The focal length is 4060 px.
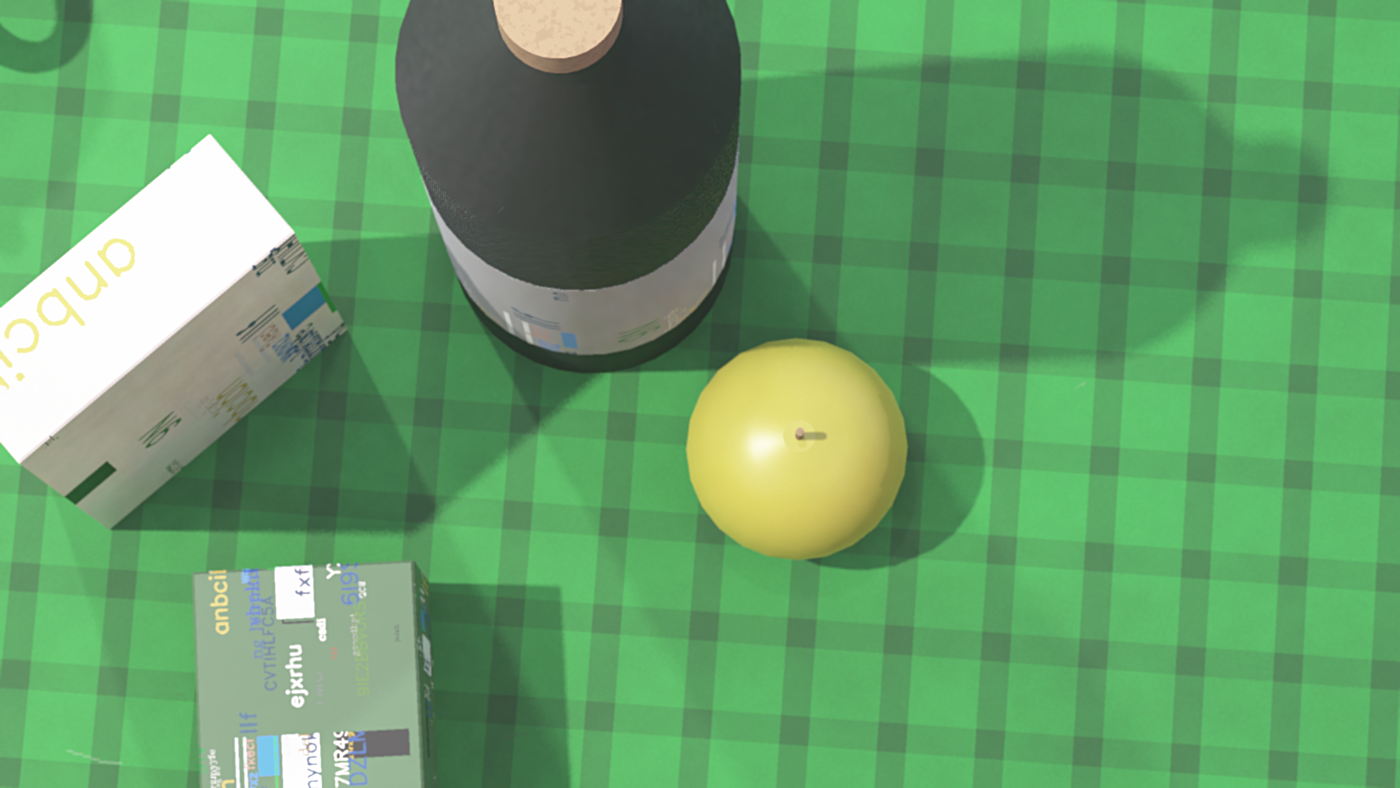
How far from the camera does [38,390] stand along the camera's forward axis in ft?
3.55

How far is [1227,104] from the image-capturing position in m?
1.26

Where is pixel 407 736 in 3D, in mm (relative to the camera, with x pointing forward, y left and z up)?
(1168, 84, -98)

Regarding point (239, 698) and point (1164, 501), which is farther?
point (1164, 501)

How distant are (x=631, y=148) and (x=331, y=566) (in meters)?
0.23

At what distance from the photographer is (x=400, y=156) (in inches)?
49.72

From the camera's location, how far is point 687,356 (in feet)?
4.11

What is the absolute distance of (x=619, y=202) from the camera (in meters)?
1.01

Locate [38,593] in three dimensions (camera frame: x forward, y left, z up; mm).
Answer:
(1244, 202, -61)

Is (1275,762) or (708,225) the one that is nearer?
(708,225)

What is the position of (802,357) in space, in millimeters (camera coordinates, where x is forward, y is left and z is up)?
(1202, -30, 11)

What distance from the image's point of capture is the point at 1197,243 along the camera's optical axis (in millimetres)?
1259

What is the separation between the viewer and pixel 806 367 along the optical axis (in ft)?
3.93

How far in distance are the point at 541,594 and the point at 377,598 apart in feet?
0.27

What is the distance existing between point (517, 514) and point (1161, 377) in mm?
203

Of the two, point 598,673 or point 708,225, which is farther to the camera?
point 598,673

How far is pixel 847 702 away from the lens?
1.24 meters

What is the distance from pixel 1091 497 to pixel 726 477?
12.4cm

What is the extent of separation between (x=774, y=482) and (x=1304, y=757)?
18.9 centimetres

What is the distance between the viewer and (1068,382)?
49.33 inches

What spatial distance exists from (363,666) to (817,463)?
5.70 inches
